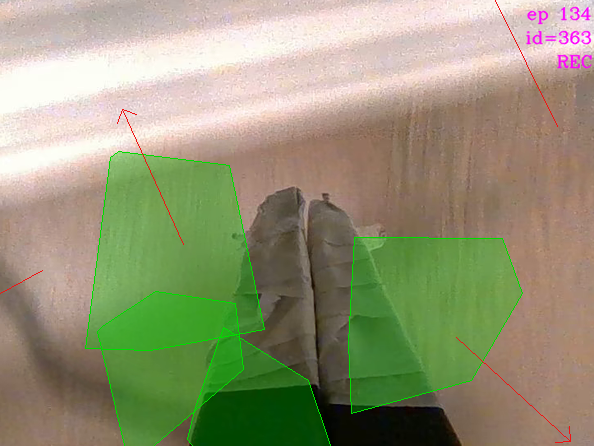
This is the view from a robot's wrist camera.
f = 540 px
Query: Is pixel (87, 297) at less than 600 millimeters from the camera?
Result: yes
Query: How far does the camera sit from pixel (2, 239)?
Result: 346 millimeters
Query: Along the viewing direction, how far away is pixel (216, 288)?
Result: 453 millimeters
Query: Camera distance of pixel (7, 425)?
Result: 413 millimeters
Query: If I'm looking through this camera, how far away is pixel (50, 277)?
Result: 375 millimeters
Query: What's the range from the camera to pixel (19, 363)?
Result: 394 millimeters
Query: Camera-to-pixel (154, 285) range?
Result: 421 millimeters
